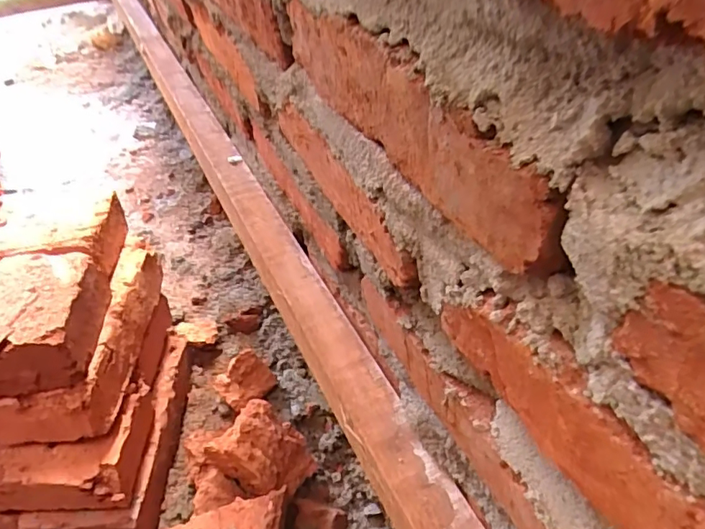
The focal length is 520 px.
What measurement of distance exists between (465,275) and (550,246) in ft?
0.180

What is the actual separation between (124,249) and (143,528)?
9.52 inches

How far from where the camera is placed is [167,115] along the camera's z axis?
0.875 metres

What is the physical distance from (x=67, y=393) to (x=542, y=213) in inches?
13.90

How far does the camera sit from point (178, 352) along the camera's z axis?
0.523 m

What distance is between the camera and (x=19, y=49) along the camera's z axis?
965 millimetres

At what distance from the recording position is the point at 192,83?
0.644 metres

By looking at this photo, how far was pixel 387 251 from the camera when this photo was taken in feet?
0.844

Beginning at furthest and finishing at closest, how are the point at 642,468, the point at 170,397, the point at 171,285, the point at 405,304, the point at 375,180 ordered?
the point at 171,285, the point at 170,397, the point at 405,304, the point at 375,180, the point at 642,468

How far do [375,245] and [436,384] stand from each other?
0.256 ft

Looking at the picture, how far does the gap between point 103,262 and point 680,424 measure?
0.427 meters

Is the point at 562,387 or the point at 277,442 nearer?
the point at 562,387

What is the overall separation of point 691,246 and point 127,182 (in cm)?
79.7

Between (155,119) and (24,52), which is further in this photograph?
(24,52)

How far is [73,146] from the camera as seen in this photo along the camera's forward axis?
896 mm

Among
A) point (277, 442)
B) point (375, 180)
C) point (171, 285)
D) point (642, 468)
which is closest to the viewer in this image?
point (642, 468)

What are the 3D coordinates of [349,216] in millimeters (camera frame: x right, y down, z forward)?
(-2, -27, 296)

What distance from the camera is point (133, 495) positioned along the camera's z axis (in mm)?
418

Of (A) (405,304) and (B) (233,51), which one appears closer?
(A) (405,304)

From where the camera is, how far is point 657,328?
0.385 ft

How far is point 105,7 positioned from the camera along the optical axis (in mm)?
912

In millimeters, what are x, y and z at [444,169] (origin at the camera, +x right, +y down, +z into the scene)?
(32, -33, 177)

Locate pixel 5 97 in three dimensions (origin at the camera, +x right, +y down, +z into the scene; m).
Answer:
(-0.642, -0.310, 0.957)
